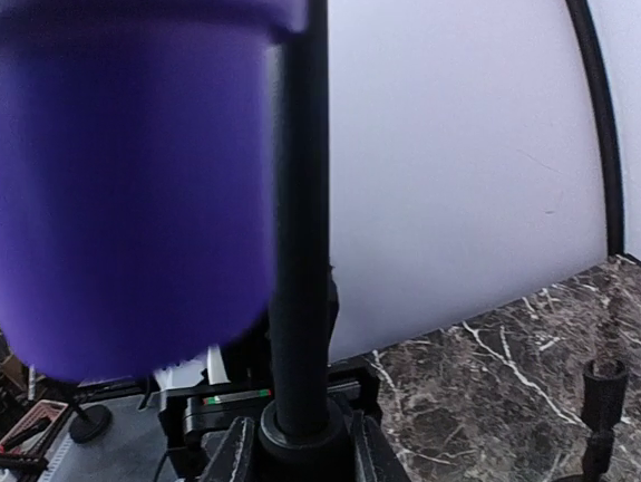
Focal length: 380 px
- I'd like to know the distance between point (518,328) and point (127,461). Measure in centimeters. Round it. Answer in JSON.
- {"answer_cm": 70}
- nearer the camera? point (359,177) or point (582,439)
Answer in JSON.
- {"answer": "point (582,439)"}
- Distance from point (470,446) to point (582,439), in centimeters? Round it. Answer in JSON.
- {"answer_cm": 14}
